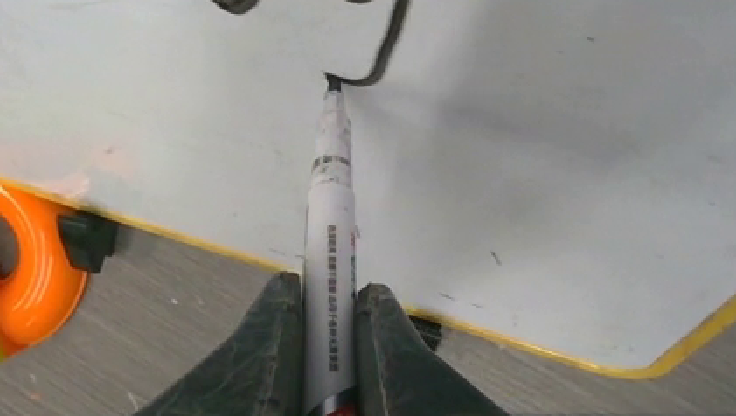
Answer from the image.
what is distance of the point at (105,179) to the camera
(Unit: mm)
Close to 273 millimeters.
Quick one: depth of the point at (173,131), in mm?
Close to 232 millimeters.
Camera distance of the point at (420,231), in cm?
Maybe 23.8 centimeters.
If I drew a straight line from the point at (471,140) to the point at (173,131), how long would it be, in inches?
That's roughly 3.7 inches.
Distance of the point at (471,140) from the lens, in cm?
19.2 centimeters or so.
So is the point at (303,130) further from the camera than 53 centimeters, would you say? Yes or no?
no
